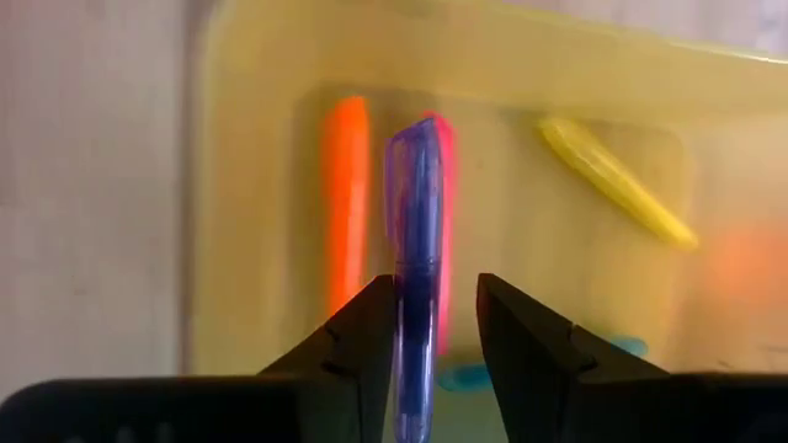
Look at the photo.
**Looking at this image, is the yellow marker near (616, 185) too wide for a gripper whose fingers open to 2.8 centimetres?
a) Yes
b) No**
b

**right or left: to end up in the horizontal centre of the frame, which way does the yellow marker near (616, 185) move?
a) right
b) left**
b

**Across the image, toward the yellow marker near (616, 185), which way does the purple marker near (415, 209) need to go? Left or right?
a) right
b) left**
a

**Direction check: does moving the yellow marker near (616, 185) to the orange marker near (347, 185) mean going left or right in the image?
a) left
b) right**
a

